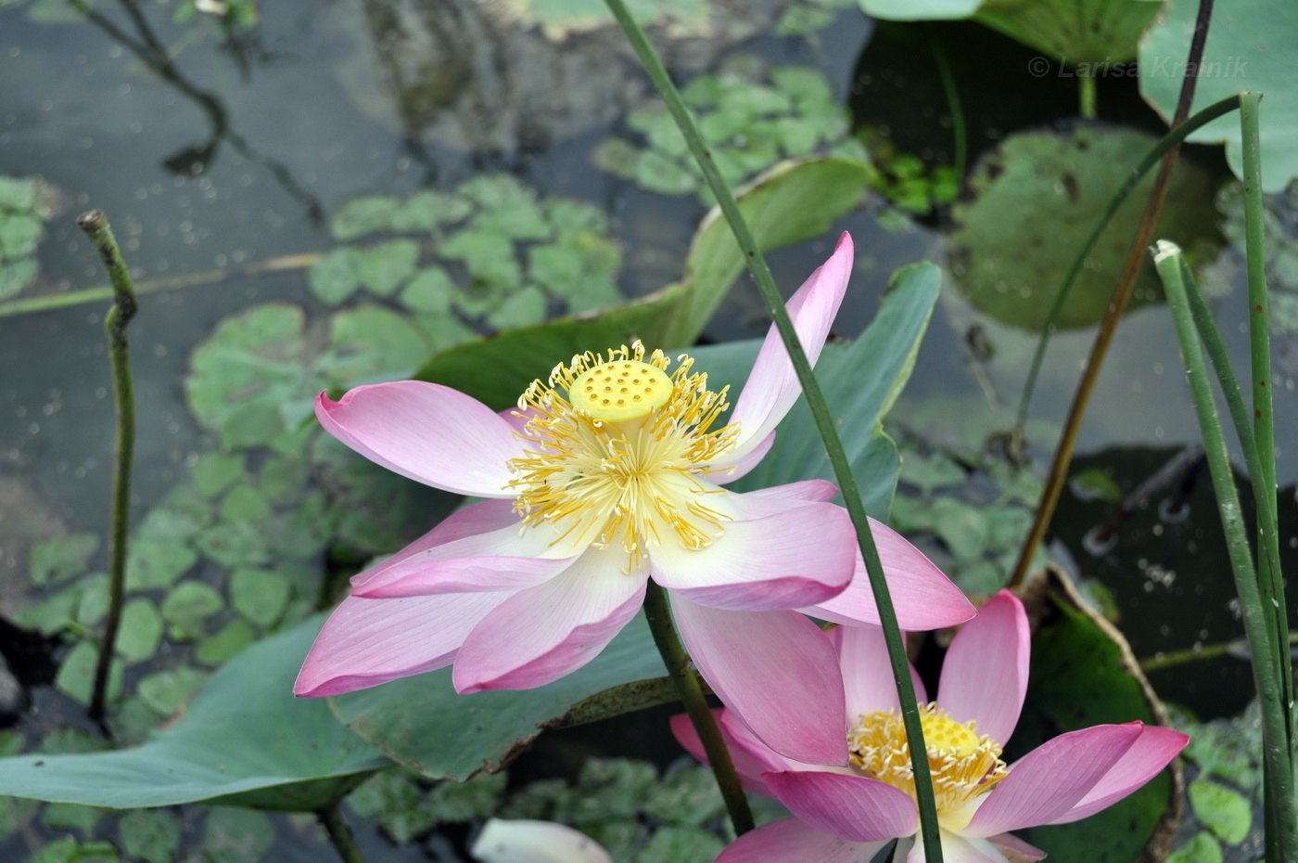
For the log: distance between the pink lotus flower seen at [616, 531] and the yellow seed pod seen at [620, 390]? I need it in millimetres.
47 mm
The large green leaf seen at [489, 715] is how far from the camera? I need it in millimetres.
488 mm
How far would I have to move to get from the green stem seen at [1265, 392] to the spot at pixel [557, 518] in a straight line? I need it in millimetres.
223 mm
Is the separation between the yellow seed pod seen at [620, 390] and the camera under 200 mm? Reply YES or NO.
NO
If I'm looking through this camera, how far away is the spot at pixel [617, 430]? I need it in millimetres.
435 mm
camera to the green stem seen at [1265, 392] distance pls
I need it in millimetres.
375 mm
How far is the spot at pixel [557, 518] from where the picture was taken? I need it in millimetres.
430 mm
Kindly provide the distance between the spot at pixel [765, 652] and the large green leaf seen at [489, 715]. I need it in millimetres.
138 mm
